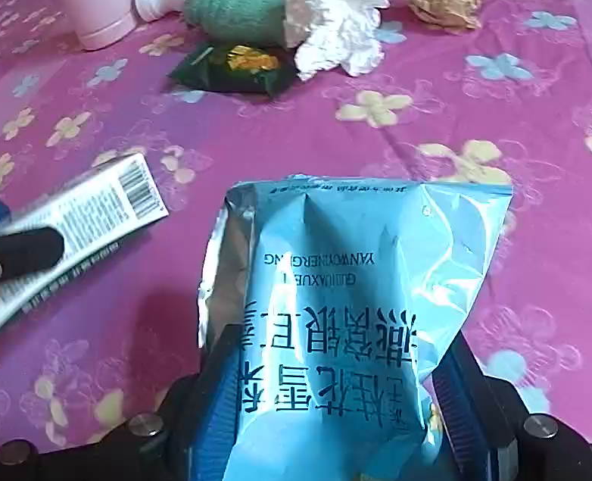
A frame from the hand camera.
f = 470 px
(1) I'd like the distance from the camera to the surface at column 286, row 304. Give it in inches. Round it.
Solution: 4 inches.
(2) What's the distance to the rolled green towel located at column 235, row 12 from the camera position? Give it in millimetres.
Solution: 314 millimetres.
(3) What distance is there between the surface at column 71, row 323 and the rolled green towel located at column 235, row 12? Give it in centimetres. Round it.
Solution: 24 centimetres.
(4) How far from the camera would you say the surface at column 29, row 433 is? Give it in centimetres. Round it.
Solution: 19 centimetres.
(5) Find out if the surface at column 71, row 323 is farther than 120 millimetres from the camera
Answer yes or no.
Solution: Yes.
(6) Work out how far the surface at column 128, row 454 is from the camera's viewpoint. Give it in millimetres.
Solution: 70 millimetres.
